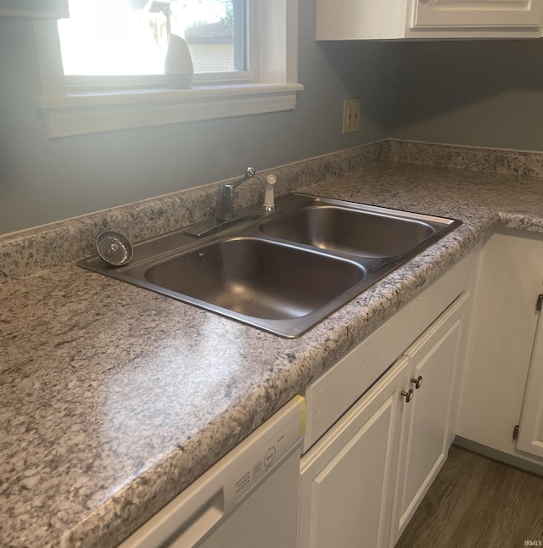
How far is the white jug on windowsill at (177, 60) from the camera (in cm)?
128.6
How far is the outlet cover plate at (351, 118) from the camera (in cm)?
193.0
